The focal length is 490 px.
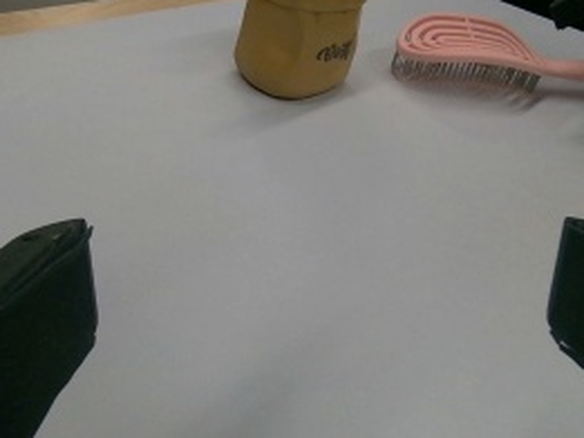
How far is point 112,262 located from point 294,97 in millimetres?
177

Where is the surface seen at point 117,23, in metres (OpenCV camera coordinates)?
(-0.143, -0.160, 0.384)

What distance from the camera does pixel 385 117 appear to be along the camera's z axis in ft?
1.087

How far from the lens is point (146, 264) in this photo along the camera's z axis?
199mm

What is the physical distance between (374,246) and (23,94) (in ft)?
0.735

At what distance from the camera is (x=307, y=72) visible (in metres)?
0.311

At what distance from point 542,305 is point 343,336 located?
97mm

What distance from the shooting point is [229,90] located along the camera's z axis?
32.6 cm

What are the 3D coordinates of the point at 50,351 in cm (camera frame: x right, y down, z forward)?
(-3.7, 2.0, 7.2)

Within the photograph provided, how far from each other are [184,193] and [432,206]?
131 millimetres

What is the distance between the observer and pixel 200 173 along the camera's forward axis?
251mm

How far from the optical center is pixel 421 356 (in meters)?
0.188

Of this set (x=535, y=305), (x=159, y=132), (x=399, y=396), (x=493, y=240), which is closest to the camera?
(x=399, y=396)

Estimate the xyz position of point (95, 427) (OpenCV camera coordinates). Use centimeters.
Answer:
(-6.0, 6.4, 14.6)

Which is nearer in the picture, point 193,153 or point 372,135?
point 193,153

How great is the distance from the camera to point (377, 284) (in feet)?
0.697

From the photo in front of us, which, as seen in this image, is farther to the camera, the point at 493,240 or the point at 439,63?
the point at 439,63

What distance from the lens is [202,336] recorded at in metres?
0.178

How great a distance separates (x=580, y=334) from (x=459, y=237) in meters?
0.166

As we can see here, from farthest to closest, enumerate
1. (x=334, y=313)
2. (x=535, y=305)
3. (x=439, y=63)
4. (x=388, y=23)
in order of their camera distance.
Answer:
1. (x=388, y=23)
2. (x=439, y=63)
3. (x=535, y=305)
4. (x=334, y=313)

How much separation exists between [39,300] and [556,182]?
1.011 feet

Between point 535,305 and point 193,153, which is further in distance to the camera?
point 193,153

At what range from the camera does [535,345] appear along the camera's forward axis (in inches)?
7.94
